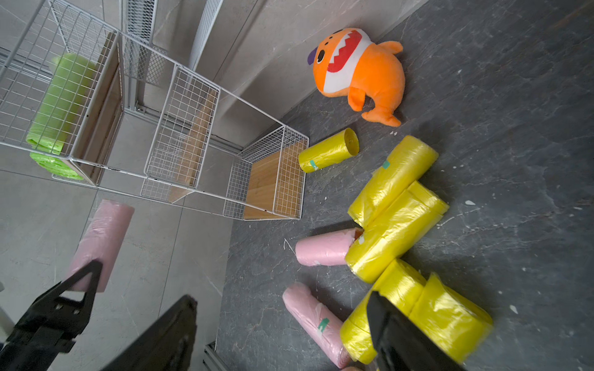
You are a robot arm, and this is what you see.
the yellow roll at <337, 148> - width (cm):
4.9
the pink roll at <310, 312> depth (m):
0.347
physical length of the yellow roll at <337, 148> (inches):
5.2
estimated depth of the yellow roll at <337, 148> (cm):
39.5
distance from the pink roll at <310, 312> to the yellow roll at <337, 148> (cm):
27.3
